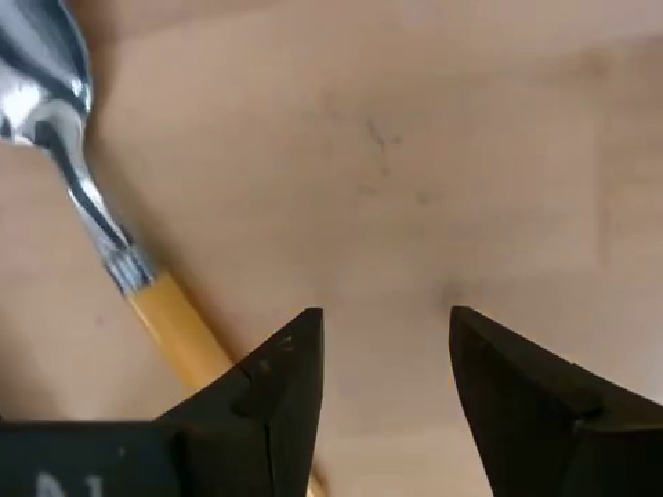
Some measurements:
the spoon at pixel (62, 135) camera depth: 9.9 cm
camera-to-point (649, 253) distance: 9.5 cm
camera range to point (591, 120): 8.6 cm
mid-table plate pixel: not found
